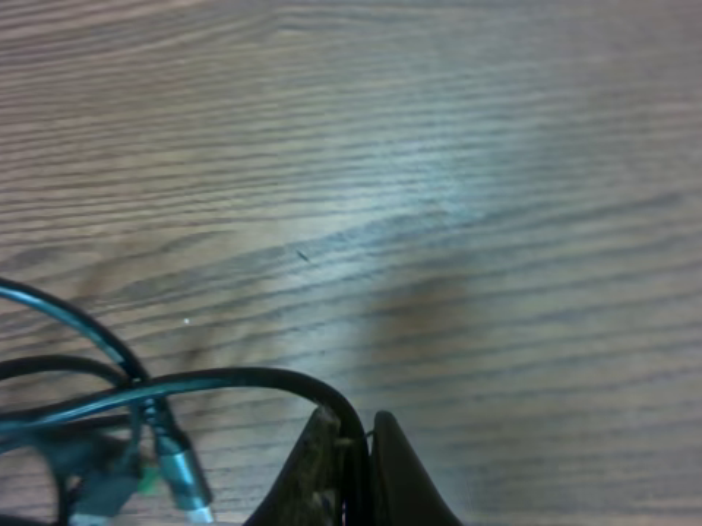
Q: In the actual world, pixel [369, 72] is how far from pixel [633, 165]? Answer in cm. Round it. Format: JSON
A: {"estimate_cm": 11}
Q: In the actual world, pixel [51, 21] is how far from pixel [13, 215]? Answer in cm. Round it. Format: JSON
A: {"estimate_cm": 9}
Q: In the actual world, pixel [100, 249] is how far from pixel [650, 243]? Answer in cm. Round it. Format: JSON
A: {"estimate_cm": 23}
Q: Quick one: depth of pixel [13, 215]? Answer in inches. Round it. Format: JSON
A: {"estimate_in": 8}
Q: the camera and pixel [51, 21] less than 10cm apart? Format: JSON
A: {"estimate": false}
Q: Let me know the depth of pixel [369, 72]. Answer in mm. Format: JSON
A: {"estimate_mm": 192}
